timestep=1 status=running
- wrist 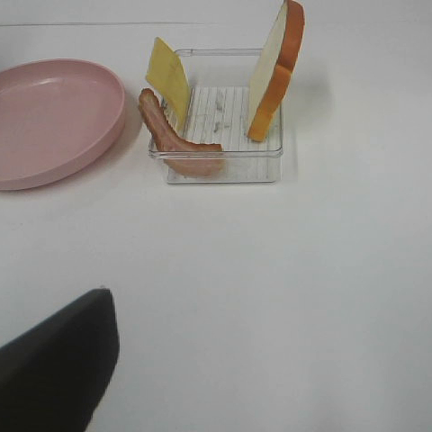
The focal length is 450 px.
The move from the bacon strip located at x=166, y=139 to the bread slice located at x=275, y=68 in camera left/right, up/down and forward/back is 11 cm to the right, 7 cm up and 1 cm back.
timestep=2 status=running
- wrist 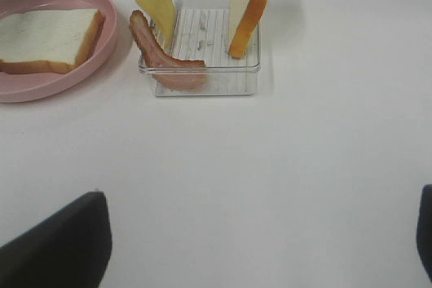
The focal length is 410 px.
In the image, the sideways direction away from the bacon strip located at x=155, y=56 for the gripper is right.
